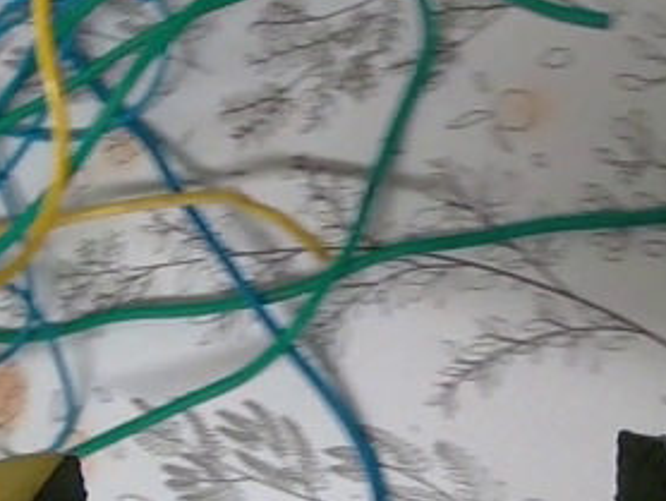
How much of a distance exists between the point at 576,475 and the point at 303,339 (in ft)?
0.21

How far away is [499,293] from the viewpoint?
0.19 meters

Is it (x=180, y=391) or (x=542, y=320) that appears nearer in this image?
(x=542, y=320)

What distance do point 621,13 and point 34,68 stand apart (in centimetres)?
14.7

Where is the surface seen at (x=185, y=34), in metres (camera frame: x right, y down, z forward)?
(-0.036, -0.053, 0.224)

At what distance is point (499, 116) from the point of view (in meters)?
0.20

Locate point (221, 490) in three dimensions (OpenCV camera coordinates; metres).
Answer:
(-0.025, 0.052, 0.215)

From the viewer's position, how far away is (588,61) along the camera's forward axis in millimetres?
189

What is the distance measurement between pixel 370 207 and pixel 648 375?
6.6 cm

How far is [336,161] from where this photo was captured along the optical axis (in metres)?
0.21

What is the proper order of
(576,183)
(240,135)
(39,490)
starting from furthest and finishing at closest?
(240,135) > (576,183) > (39,490)

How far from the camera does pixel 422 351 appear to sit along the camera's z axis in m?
0.20

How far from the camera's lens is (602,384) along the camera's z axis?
0.19m

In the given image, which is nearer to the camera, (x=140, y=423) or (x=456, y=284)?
(x=456, y=284)

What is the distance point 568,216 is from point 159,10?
11.1cm

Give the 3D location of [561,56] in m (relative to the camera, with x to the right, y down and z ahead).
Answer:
(0.048, -0.040, 0.191)

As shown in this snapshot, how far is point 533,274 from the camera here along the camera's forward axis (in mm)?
192

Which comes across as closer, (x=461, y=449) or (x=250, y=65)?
(x=461, y=449)

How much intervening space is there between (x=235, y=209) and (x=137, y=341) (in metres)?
0.04

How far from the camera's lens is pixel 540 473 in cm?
19.0

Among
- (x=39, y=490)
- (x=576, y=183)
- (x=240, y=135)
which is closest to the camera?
(x=39, y=490)

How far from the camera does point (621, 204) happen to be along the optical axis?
18.6cm

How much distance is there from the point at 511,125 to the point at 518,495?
7.4 cm
